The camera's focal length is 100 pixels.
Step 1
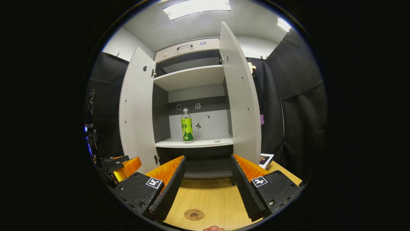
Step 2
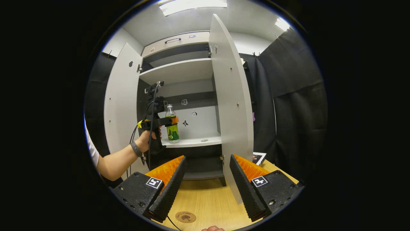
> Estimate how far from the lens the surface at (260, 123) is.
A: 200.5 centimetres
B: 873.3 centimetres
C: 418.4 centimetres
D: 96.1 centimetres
D
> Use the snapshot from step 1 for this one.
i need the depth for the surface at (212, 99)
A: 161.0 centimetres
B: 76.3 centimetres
B
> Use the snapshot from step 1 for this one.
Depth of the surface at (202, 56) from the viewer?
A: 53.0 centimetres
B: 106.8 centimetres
A
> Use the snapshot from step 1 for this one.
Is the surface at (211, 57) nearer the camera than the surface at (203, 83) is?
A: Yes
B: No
A
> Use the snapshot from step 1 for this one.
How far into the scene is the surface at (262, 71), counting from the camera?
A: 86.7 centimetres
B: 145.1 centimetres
A
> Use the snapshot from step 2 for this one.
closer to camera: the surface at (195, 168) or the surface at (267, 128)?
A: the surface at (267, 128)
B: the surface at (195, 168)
B
